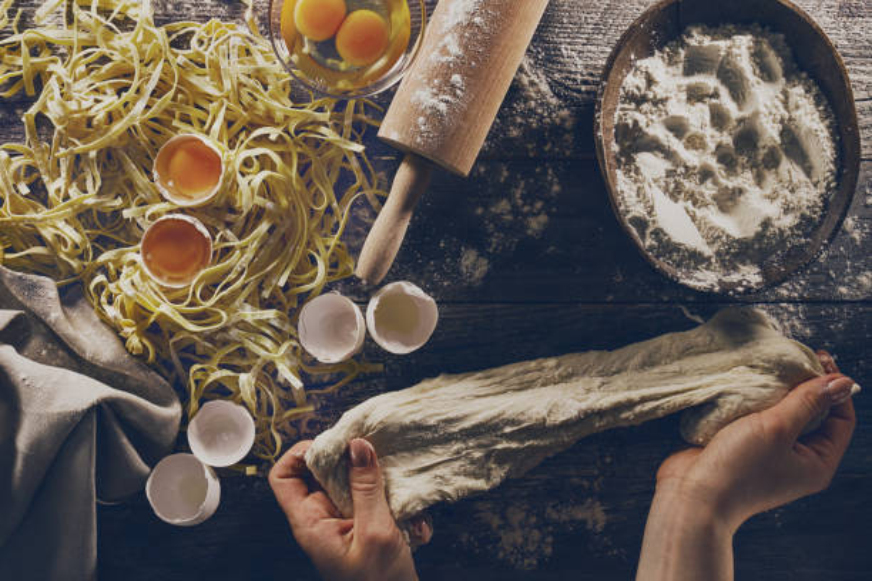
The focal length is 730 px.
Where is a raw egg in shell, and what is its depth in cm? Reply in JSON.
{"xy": [175, 249], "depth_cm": 44.7}
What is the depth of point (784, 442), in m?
0.440
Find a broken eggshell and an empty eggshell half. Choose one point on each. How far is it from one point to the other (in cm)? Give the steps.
Broken eggshell: pixel (183, 490), depth ≈ 45.3 cm
Empty eggshell half: pixel (401, 316), depth ≈ 46.1 cm
Offset across the image ≈ 17.2 cm
Depth offset = 46.1 − 45.3 = 0.8 cm
Straight-line distance = √(offset across the image² + depth offset²) = √(17.2² + 0.8²) = 17.2 cm
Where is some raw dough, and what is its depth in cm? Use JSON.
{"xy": [559, 406], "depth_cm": 45.3}
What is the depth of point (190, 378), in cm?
46.2
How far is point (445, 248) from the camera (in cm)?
47.9
